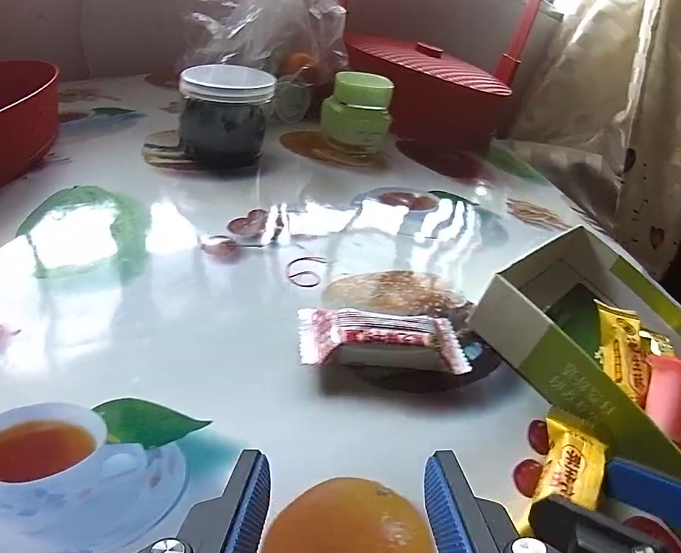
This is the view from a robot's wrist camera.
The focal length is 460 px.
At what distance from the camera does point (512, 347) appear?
Point (512, 347) sits about 218 mm away.
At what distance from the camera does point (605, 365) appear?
Point (605, 365) sits about 226 mm away.
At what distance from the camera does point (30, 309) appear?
Point (30, 309) sits about 179 mm away.
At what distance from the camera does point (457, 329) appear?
Point (457, 329) sits about 235 mm away.
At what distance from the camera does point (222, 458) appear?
Point (222, 458) sits about 151 mm away.
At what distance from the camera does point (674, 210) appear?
Point (674, 210) sits about 622 mm away.
